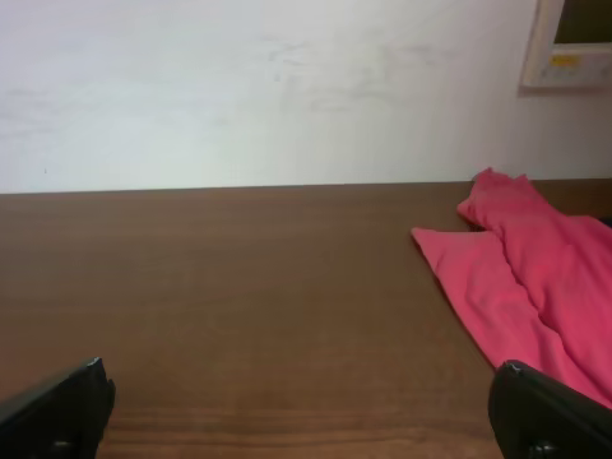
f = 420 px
the point at 240,337 to the point at 434,208 dist (cm):
33.5
point-to-point distance the point at 77,358–the point at 453,156 (cm):
54.8
Euclidean the point at 418,409–the point at 1,152 (cm):
63.5
